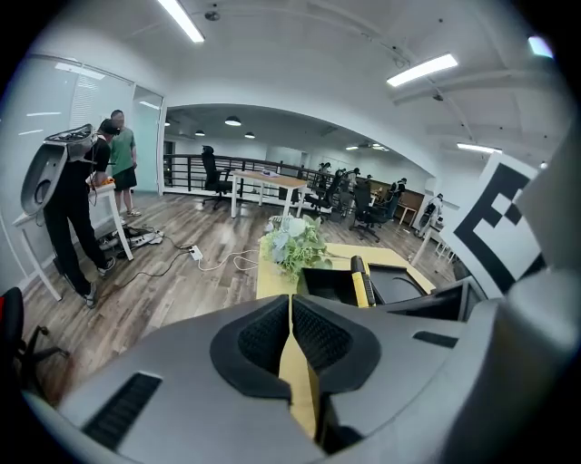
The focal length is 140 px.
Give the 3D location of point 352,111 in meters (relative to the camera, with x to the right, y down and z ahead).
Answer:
(1.395, -2.638, 2.299)

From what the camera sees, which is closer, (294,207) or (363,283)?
(363,283)

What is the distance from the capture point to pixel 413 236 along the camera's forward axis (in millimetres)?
3322

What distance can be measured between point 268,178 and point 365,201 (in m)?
1.958

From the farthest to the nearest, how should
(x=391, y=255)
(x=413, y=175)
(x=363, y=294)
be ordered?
(x=413, y=175)
(x=391, y=255)
(x=363, y=294)

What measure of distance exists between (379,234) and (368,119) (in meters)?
2.712

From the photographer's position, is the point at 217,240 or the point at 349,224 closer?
the point at 217,240

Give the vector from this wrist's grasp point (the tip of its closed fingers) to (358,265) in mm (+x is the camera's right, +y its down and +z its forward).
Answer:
(81, -7, 55)

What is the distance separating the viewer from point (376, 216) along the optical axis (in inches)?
92.57

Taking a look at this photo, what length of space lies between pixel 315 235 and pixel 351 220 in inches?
132.86

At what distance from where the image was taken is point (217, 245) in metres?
1.447

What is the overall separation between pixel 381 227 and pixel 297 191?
2556 millimetres

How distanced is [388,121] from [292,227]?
418.7 centimetres

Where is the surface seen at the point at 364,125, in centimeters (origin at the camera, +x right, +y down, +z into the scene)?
(171.9, -240.8, 246.1)

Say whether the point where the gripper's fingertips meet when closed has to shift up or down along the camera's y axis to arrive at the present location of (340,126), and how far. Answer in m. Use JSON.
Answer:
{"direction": "up", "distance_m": 2.329}

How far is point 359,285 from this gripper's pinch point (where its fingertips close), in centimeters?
8.8

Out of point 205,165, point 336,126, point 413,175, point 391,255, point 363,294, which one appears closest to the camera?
point 363,294

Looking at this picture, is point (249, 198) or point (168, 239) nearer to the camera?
point (168, 239)

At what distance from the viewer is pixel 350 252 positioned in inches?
18.26

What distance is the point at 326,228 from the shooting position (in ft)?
8.119

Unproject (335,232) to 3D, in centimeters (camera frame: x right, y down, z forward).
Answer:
(83.5, 3.7, 241.7)

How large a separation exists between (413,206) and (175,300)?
22.303ft

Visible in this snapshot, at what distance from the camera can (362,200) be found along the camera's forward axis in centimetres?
251.1

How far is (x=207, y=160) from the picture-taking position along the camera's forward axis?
81.42 inches

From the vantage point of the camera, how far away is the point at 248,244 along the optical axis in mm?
1592

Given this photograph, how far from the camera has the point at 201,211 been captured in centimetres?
214.4

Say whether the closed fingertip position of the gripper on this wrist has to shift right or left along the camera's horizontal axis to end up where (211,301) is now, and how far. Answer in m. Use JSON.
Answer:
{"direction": "left", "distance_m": 0.571}
